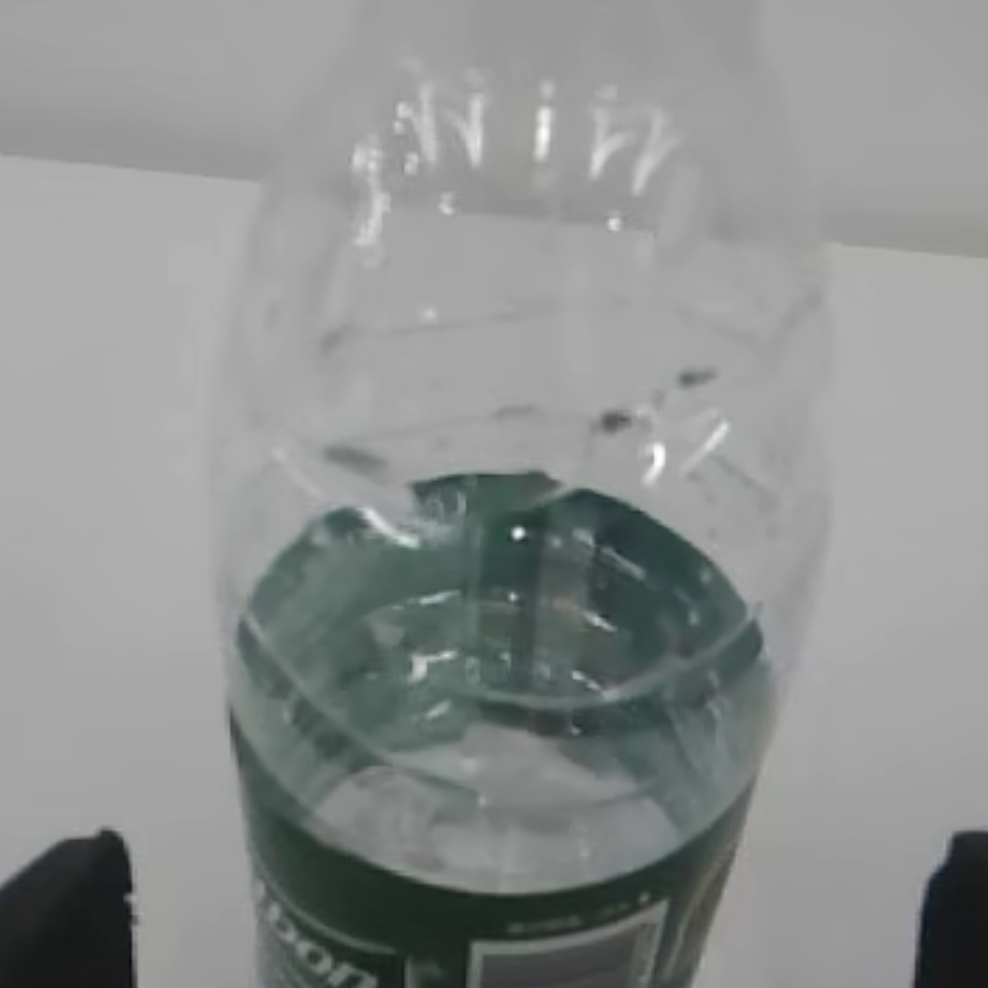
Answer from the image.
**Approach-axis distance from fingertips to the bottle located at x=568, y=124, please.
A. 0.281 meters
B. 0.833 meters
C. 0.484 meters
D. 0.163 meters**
A

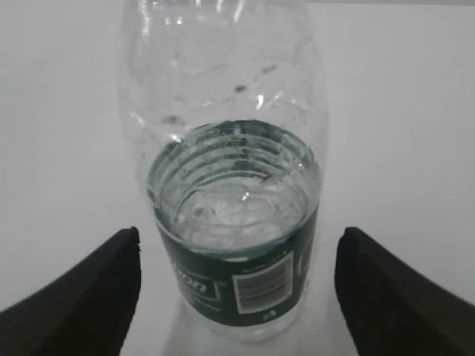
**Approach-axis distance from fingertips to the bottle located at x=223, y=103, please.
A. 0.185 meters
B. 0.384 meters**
A

